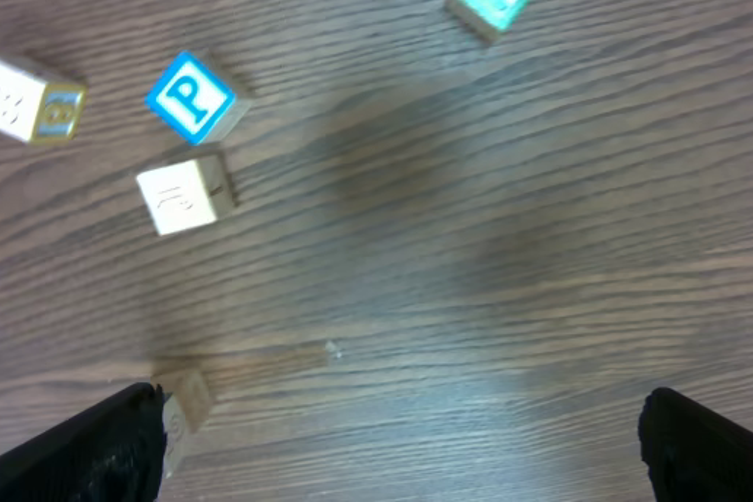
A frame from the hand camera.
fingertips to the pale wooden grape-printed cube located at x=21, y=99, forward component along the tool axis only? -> approx. 141 millimetres
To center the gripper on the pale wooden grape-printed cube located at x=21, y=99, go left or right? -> left
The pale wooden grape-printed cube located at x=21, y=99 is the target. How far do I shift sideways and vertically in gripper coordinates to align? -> left 175 millimetres, up 40 millimetres
